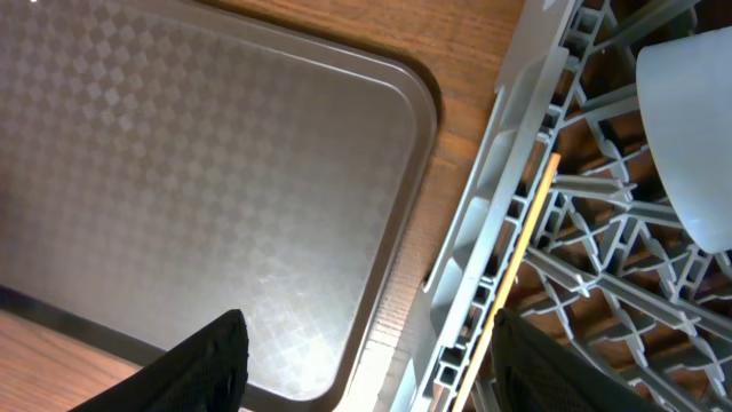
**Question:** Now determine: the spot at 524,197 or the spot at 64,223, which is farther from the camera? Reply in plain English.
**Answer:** the spot at 64,223

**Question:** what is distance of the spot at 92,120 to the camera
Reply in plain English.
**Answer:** Roughly 0.315 meters.

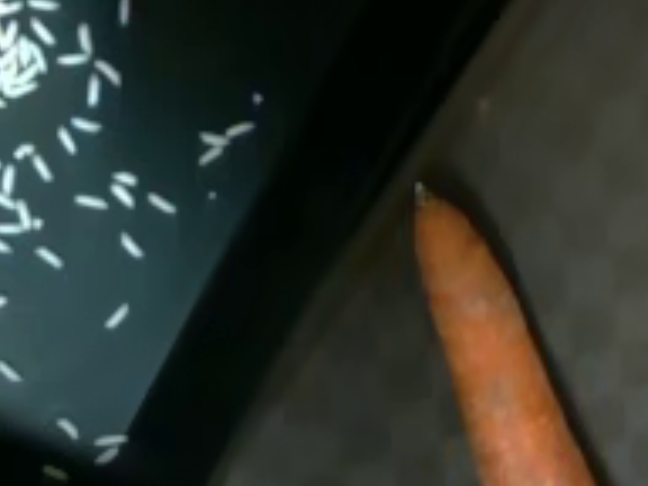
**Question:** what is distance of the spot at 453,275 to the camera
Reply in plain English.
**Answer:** Roughly 0.247 meters.

